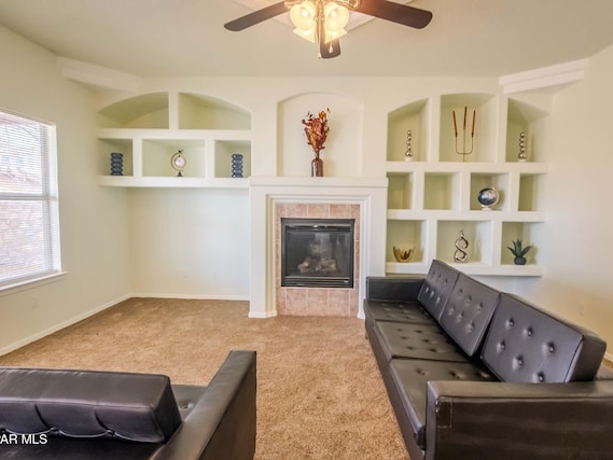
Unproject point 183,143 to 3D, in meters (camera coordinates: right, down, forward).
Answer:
(-1.60, -1.13, 4.12)

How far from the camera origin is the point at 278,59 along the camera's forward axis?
3194 mm

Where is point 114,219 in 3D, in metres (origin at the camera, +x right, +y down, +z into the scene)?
(-2.49, -0.14, 4.12)

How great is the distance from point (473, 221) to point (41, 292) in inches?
188

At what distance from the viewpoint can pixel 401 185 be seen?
13.1ft

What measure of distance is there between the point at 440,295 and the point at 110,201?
4.01m

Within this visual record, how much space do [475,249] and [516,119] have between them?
5.64ft

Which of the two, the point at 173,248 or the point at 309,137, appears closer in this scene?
the point at 309,137

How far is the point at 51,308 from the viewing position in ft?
10.6

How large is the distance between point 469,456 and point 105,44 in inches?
159

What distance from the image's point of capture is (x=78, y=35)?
111 inches

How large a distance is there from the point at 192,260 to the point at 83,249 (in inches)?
48.1

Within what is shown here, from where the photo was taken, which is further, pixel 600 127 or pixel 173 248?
pixel 173 248

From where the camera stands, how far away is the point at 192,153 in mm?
4296

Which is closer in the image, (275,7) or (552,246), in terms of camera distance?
(275,7)

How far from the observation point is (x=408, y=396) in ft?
4.72

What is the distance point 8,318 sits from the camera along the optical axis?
283 cm

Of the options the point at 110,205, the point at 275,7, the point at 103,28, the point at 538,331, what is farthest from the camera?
the point at 110,205

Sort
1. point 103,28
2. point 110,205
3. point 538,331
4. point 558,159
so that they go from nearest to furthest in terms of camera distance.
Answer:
point 538,331
point 103,28
point 558,159
point 110,205

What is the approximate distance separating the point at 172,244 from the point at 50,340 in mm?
1678

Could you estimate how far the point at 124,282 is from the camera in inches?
170

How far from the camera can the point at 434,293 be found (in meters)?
2.63

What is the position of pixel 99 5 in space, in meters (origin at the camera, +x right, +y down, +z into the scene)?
(-1.55, -1.69, 2.39)
